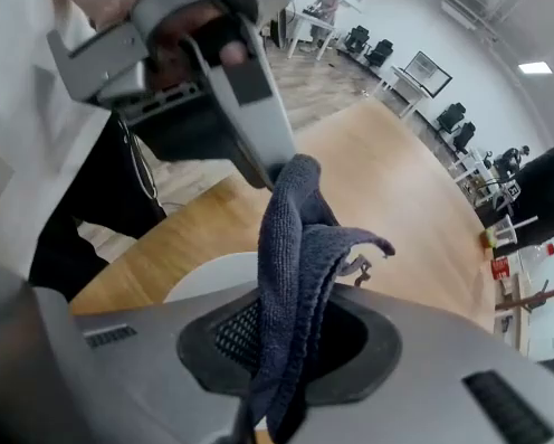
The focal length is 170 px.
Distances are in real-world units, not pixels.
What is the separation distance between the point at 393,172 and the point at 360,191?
0.411ft

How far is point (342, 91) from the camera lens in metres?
2.135

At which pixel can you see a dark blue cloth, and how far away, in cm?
[293,282], 7.9 cm

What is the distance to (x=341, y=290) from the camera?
0.087 metres

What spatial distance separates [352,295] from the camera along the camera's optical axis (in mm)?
81

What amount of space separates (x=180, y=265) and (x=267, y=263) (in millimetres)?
92

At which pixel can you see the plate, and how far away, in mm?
[198,275], 126 mm

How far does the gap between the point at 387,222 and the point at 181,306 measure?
0.255 metres

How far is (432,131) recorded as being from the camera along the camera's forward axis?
3.172 metres

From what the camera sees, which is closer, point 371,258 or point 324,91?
point 371,258

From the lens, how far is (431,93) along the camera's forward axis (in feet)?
5.132

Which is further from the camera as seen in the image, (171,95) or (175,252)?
(175,252)

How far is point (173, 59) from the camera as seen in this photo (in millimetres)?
68

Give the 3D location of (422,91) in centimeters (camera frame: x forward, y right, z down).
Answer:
(164.3, 232.6, -201.4)

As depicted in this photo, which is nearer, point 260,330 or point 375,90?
point 260,330

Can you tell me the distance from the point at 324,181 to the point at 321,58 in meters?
4.229

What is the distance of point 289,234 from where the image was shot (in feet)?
0.266

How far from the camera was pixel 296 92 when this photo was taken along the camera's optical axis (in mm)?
1709

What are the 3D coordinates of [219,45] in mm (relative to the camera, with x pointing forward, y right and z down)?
(58, -32, -89)
